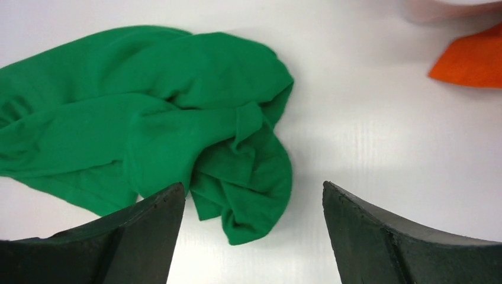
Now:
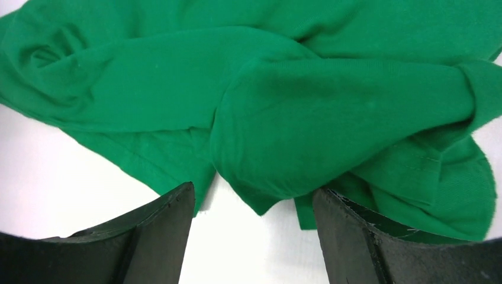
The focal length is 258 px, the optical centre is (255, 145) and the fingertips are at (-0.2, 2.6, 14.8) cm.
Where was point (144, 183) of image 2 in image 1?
[86, 209]
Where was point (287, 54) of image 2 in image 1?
[157, 109]
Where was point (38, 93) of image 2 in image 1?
out of view
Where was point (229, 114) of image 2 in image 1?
[130, 148]
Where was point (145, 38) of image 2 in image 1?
[75, 103]
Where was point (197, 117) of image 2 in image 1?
[116, 153]
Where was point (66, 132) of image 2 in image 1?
[18, 179]
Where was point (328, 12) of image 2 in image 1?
[179, 82]
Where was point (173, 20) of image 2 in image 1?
[95, 89]
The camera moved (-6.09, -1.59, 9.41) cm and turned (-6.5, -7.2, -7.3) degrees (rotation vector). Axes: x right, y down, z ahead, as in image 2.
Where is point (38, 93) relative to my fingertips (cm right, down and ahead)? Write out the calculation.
Match in image 1: out of view, so can't triangulate
Depth by eye ≈ 24.8 cm
Right of the camera ≈ -21.2 cm
Down from the camera ≈ -5.1 cm
From the fingertips = (right, down, depth) - fingertips = (-21.2, -5.1, 24.8) - (-0.2, 2.6, 14.8) = (-21.0, -7.7, 10.0) cm
Would the fingertips close on that exact spot? no
